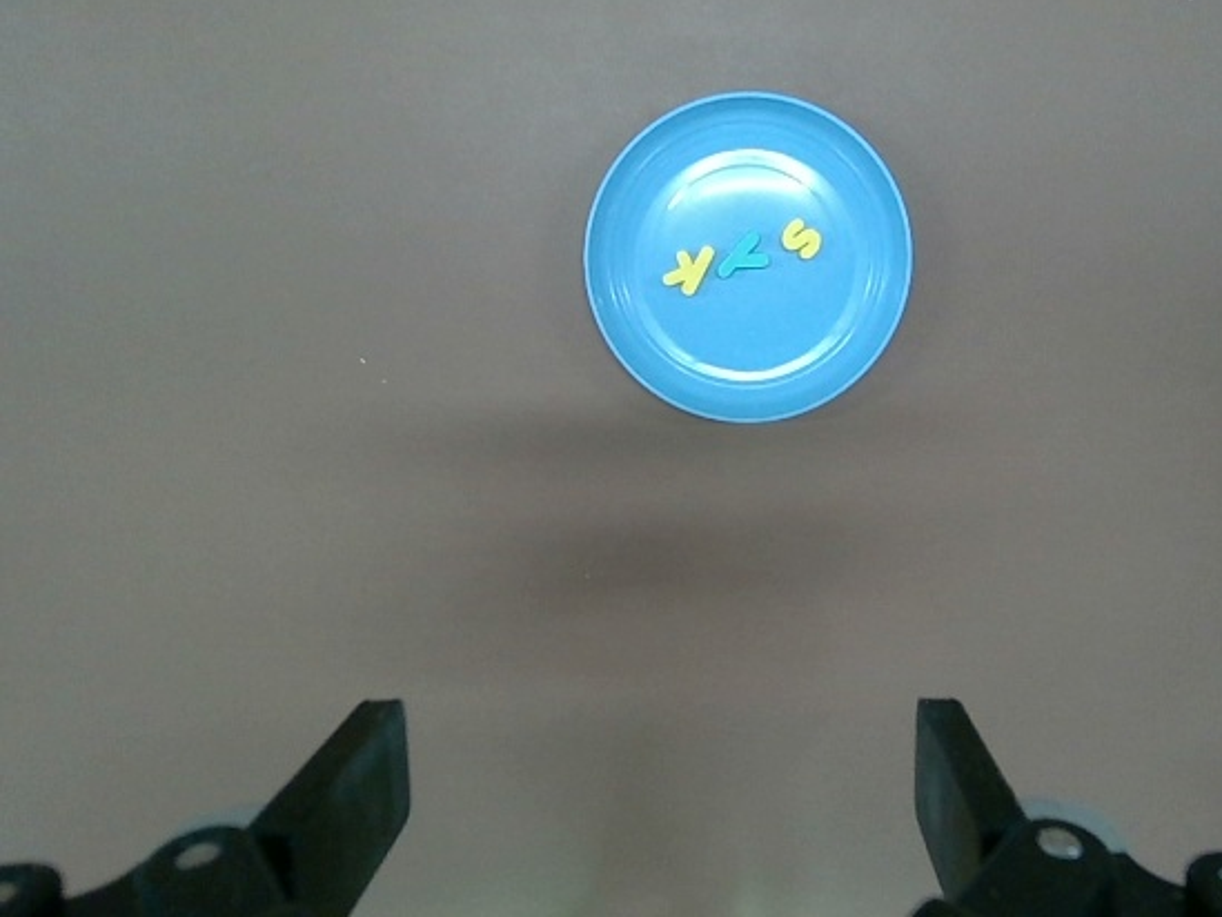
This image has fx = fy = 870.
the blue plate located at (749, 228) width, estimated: 196 mm
